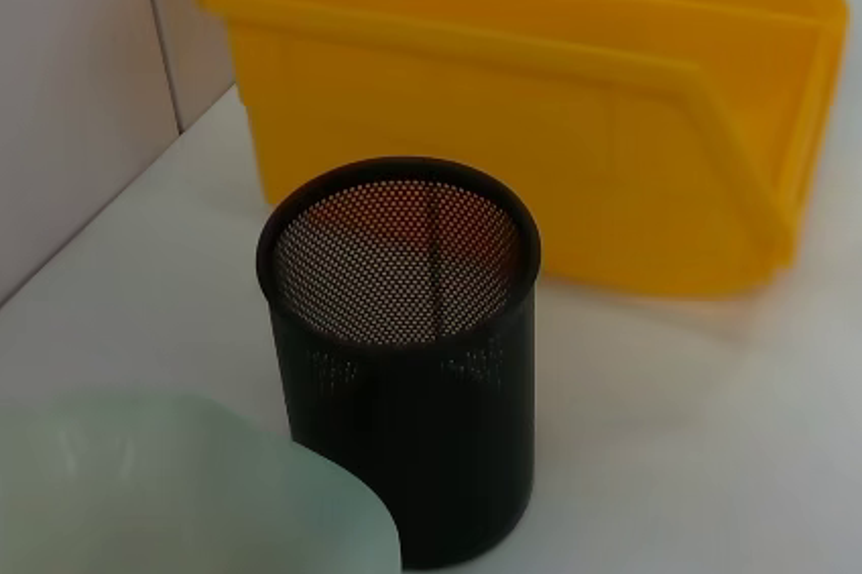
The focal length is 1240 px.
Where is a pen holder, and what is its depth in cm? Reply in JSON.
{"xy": [401, 353], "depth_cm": 33.1}
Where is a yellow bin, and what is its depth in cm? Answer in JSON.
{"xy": [535, 58], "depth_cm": 40.6}
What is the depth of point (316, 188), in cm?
38.7
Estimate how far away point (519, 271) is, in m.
0.363
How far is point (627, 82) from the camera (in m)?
0.397
